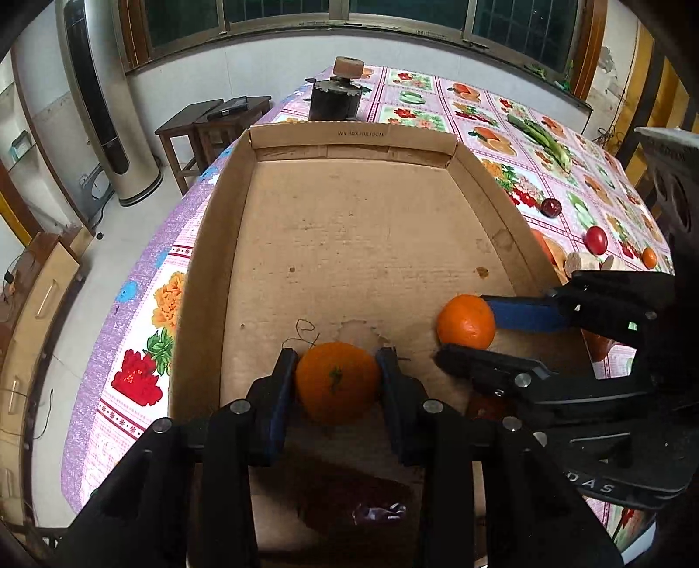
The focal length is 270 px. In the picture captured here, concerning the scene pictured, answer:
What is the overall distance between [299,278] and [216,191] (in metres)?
0.076

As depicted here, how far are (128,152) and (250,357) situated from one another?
5.993 ft

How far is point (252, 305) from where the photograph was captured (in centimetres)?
14.5

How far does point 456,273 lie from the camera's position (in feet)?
0.543

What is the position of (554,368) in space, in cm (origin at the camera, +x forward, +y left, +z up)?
(12.2, -13.9, -5.2)

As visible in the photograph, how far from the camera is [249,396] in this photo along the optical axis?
0.085 meters

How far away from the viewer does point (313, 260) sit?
0.540 ft

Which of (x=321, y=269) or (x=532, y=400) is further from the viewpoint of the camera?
(x=321, y=269)

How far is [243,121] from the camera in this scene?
1.016 m

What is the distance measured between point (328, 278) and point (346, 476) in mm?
108

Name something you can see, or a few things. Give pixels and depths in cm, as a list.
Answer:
- orange (337, 385): 9.3 cm
- shallow cardboard box (350, 144): 22.7 cm
- dark can (334, 98): 24.2 cm

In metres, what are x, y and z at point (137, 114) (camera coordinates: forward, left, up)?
(1.101, 1.271, 1.099)

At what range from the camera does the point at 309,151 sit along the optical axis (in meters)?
0.227

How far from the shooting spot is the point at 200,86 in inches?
43.50

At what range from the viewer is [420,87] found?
42.5 cm

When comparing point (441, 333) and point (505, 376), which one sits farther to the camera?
point (441, 333)

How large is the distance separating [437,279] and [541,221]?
17.1 cm

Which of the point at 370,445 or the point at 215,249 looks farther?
the point at 215,249
